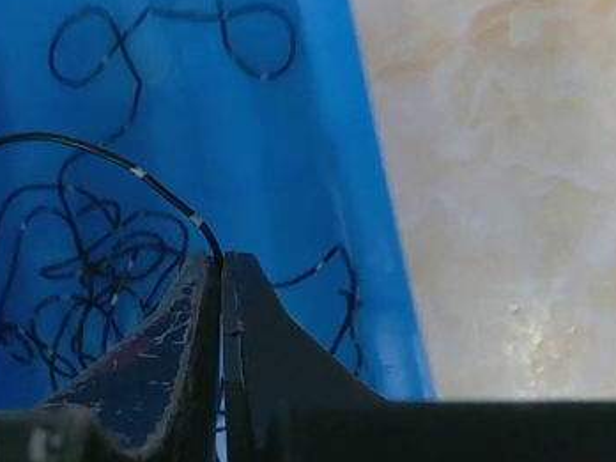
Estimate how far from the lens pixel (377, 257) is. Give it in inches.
6.0 in

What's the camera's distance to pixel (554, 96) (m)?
0.263 m

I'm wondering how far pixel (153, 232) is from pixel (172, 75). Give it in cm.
5.6 cm

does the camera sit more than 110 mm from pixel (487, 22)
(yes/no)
yes

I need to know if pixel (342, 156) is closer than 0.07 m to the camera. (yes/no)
no

